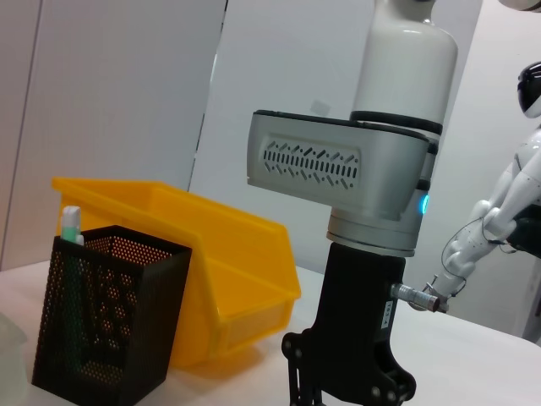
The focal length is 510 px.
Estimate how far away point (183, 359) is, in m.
0.414
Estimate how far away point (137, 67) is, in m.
0.677
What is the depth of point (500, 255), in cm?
241.1
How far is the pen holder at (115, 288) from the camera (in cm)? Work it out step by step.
Real span ≈ 9.5 cm
Edge pixels: (44, 305), (174, 330)
Apparent span = √((174 − 44)² + (330 − 305)²) = 132 px
Distance from the camera = focal length × real span / apparent span = 510 × 9.5 / 132 = 36.7 cm
